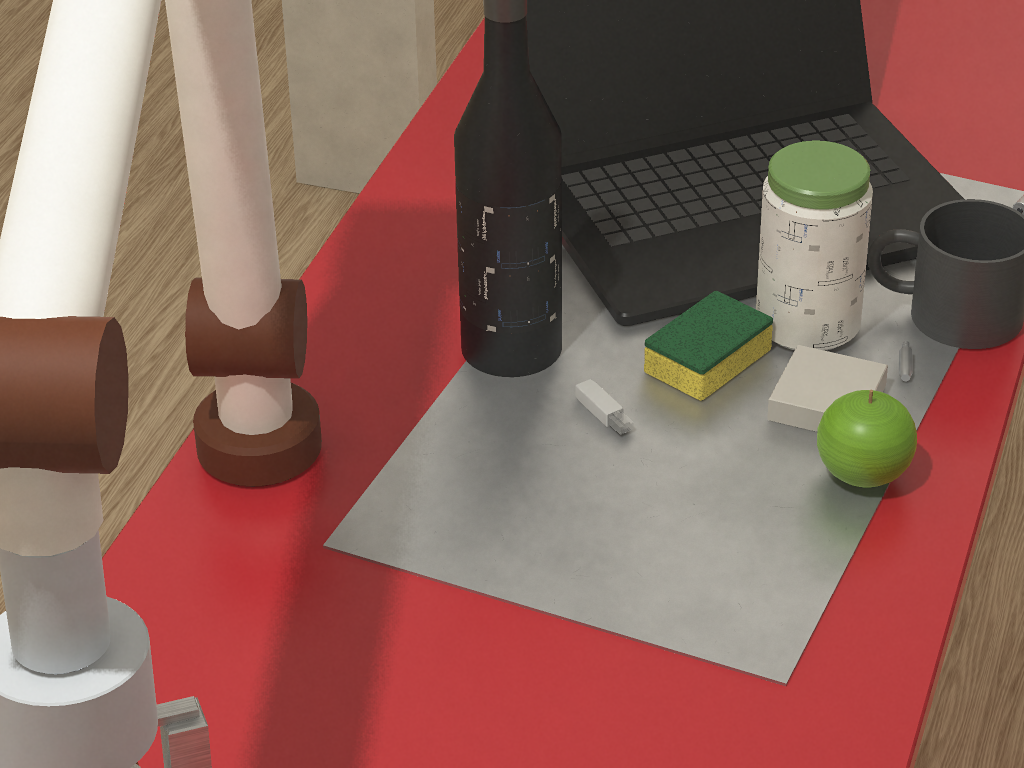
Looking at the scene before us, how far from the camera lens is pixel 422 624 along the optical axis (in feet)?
5.18

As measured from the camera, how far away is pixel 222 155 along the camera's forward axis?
5.024 ft

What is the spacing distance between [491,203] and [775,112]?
0.43 meters

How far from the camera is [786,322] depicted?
1788 millimetres

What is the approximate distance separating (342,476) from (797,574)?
32.9 cm

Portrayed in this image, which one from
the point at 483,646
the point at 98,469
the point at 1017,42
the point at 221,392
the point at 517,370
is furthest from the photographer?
the point at 1017,42

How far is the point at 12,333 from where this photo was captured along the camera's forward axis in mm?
1029

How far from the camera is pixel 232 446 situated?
5.492 feet

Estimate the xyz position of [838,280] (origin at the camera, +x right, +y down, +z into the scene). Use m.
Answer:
(0.238, -0.076, 1.761)

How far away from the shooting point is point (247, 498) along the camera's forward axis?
1683mm

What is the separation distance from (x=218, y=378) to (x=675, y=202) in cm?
45.8

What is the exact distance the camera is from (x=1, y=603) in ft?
9.54

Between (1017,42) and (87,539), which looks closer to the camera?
(87,539)

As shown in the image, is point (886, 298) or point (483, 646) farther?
point (886, 298)

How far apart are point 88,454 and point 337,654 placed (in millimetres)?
555

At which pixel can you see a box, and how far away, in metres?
(819, 385), 1.739 metres

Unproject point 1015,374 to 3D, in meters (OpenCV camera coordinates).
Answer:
(0.372, -0.007, 1.783)

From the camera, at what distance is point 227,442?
1677 millimetres
